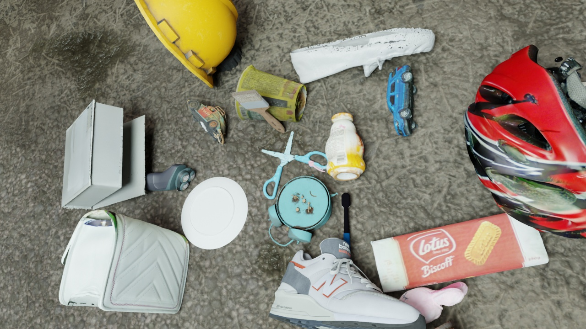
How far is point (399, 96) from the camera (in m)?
0.670
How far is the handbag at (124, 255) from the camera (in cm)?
66.6
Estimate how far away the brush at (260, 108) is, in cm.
71.3
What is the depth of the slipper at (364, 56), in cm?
73.4
